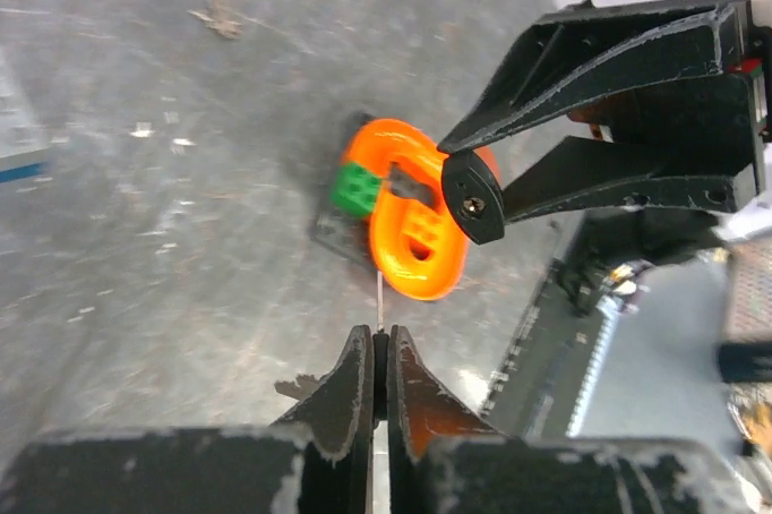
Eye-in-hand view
Camera distance of the orange padlock at (418, 240)? Answer in a sentence. Answer: The orange padlock at (418, 240) sits 15.7 inches from the camera.
Check whether the width of the green brick at (354, 191) is under 3 inches. Answer: Yep
Compute the depth of the green brick at (354, 191) in camera coordinates. Answer in a sentence. Answer: The distance between the camera and the green brick at (354, 191) comes out to 14.5 inches.
